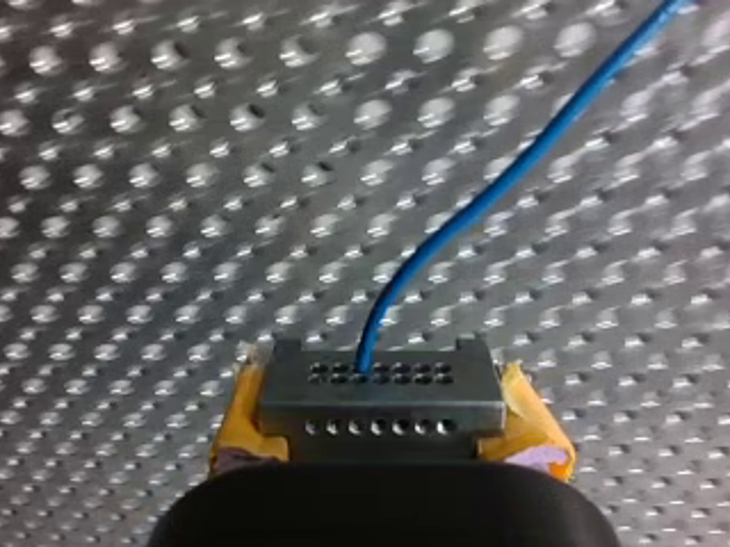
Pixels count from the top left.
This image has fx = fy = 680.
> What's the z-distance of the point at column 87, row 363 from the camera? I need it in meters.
0.291 m
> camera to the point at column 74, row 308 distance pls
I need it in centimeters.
27.5 cm
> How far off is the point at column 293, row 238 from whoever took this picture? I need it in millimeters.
245 mm
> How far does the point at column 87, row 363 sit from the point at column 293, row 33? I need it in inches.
6.6 in
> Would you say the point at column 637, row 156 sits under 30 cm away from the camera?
yes
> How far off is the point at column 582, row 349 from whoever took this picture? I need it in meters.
0.259 m
